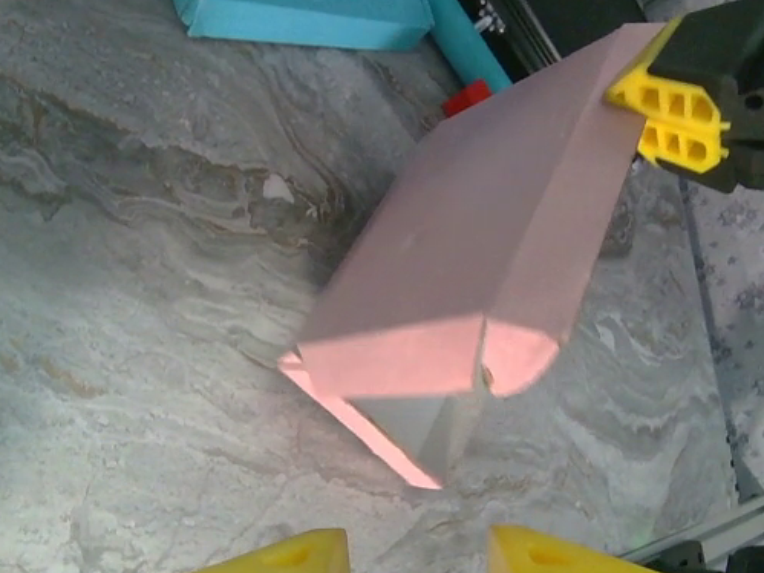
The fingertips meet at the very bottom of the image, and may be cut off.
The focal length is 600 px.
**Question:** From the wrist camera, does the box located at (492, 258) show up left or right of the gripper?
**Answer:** Right.

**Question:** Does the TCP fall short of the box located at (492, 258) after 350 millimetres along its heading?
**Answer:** No.

